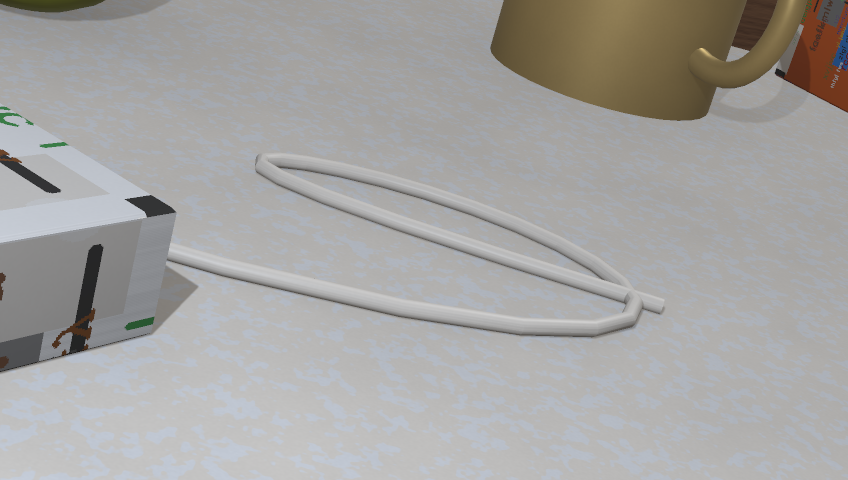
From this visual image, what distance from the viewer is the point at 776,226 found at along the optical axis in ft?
1.530

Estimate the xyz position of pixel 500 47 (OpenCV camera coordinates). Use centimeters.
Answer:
(3.0, -7.5, 57.1)

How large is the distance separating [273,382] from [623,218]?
0.577 ft

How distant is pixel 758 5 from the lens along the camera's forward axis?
11.567 feet

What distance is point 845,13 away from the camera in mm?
650

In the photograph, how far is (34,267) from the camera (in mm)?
258

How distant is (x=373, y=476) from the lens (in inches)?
10.38

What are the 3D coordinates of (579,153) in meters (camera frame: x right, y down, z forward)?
(0.051, -0.029, 0.484)

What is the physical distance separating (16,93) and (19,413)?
16.6 cm

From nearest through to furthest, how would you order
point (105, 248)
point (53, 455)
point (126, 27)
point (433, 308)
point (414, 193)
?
1. point (53, 455)
2. point (105, 248)
3. point (433, 308)
4. point (414, 193)
5. point (126, 27)

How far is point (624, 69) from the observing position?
54.2cm

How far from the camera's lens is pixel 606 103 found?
0.546m

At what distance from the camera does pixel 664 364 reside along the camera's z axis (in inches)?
13.52

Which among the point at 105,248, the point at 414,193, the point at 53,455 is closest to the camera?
the point at 53,455

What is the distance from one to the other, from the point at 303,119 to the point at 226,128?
33 mm

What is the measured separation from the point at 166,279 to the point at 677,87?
28.6cm

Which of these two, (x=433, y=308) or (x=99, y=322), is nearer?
(x=99, y=322)

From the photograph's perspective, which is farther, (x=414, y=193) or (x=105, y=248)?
(x=414, y=193)

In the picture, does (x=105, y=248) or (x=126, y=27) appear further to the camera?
(x=126, y=27)

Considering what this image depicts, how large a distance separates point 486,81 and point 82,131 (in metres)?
0.193

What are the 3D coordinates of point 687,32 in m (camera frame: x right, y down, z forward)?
(0.097, -0.077, 0.540)

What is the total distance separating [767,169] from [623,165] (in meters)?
0.072

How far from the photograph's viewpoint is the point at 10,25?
0.452 metres
